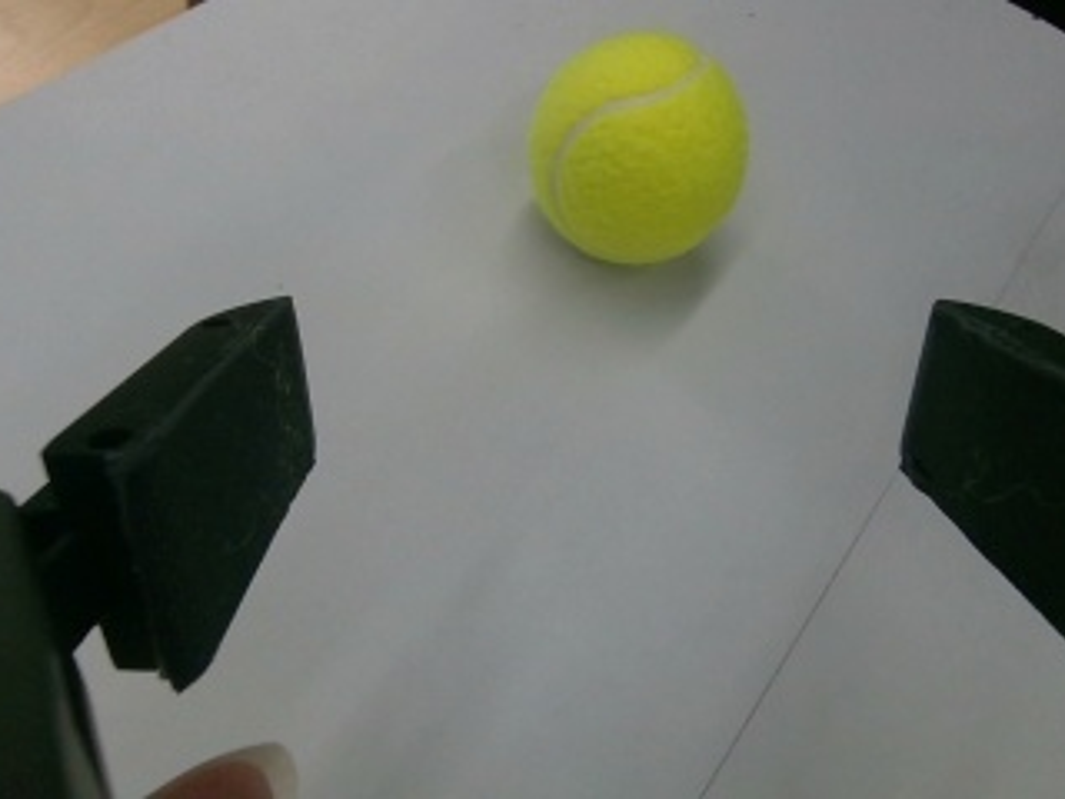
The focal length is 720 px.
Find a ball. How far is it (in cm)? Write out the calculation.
Location: (640, 148)
Edges: (530, 148), (747, 148)
Size in pixels = 747 - 530 = 217 px
True size ≈ 6.2 cm
Depth = focal length × true size / size in pixels = 720 × 6.2 / 217 = 20.6 cm
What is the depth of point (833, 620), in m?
0.197
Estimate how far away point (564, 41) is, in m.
0.291
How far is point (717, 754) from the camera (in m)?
0.177
